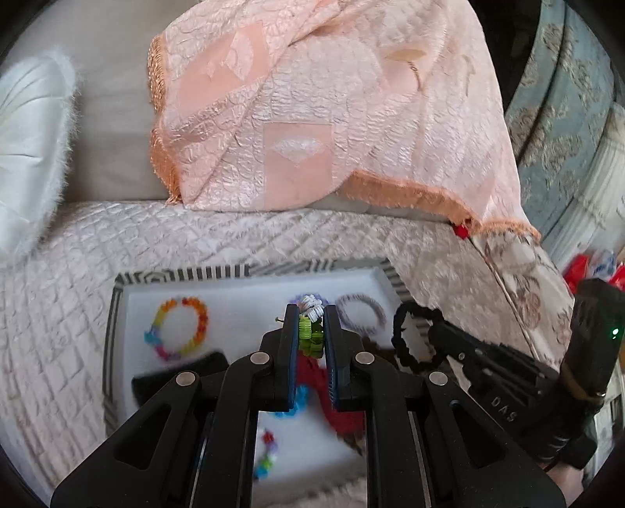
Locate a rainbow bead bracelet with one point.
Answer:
[178, 328]

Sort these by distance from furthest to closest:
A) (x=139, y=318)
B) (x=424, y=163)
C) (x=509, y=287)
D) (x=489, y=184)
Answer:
(x=489, y=184) → (x=509, y=287) → (x=424, y=163) → (x=139, y=318)

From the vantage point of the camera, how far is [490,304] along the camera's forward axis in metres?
0.355

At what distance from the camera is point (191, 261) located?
0.272 meters

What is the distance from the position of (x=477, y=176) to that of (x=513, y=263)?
23.3cm

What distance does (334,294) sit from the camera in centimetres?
28.6

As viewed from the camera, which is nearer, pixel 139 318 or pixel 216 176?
pixel 139 318

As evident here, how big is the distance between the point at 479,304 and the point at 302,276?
0.321 meters

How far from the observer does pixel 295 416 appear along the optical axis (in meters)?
0.179

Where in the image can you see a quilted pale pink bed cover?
(59,313)

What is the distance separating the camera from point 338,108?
29.8 cm

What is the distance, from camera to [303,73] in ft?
0.902

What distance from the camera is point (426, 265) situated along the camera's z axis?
0.377 metres

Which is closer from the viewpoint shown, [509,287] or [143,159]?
[143,159]

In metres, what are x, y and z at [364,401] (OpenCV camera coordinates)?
(0.017, 0.046, 0.065)

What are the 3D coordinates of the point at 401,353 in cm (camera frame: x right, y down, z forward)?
(10.0, 10.5, 23.3)

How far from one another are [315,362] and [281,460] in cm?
9.7

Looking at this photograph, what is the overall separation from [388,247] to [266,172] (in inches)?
8.95

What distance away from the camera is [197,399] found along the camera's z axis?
60 millimetres
